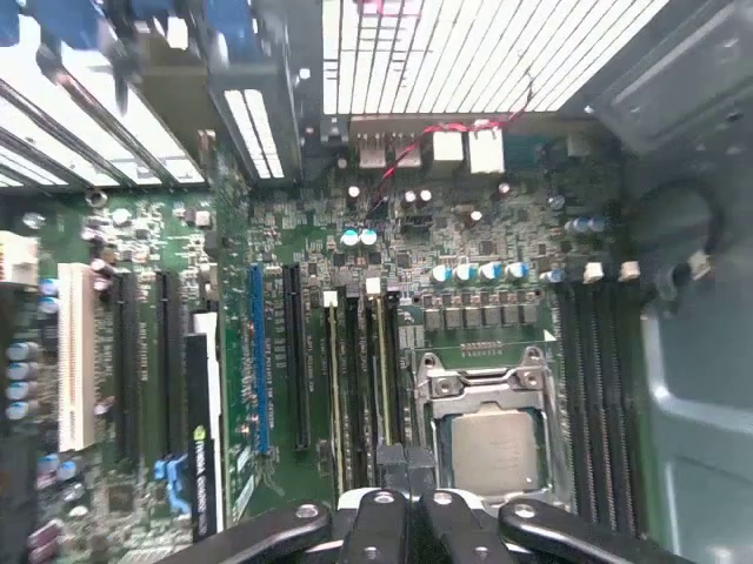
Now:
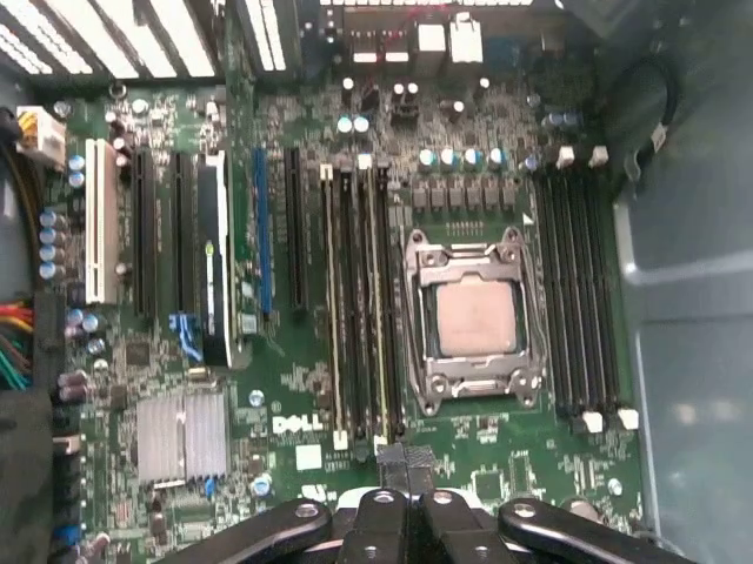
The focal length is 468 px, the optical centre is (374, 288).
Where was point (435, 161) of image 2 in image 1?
[450, 276]
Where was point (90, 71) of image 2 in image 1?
[62, 182]
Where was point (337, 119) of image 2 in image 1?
[341, 227]
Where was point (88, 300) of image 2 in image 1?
[64, 445]
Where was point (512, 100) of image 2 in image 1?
[533, 202]
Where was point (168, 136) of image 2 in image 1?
[154, 250]
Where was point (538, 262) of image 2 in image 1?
[561, 384]
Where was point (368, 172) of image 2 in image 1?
[377, 298]
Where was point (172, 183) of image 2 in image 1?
[158, 307]
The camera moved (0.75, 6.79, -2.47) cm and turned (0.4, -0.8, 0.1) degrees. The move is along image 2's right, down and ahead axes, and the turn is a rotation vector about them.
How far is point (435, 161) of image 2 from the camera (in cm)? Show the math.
Match in image 1: (450, 276)
Lens distortion: small
Corrected for the turn = (450, 276) rotated by (-0.4, 0.8, -0.1) degrees = (457, 279)
Parallax in y = 279 − 161 = 118 px
Pixels from centre = 279 − 288 = -9 px
Depth = (focal length × move down − pixels from centre × move ahead) ÷ parallax = (468 × 6.79 − (-9) × (-2.47)) ÷ 118 = (3177.72 − 22.23) ÷ 118 = 3155.49 ÷ 118 = 26.7 cm
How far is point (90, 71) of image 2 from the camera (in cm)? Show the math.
Match in image 1: (62, 182)
Lens distortion: small
Corrected for the turn = (62, 182) rotated by (-0.4, 0.8, -0.1) degrees = (72, 187)
Parallax in y = 187 − 71 = 116 px
Pixels from centre = 187 − 288 = -101 px
Depth = (focal length × move down − pixels from centre × move ahead) ÷ parallax = (468 × 6.79 − (-101) × (-2.47)) ÷ 116 = (3177.72 − 249.47) ÷ 116 = 2928.25 ÷ 116 = 25.2 cm
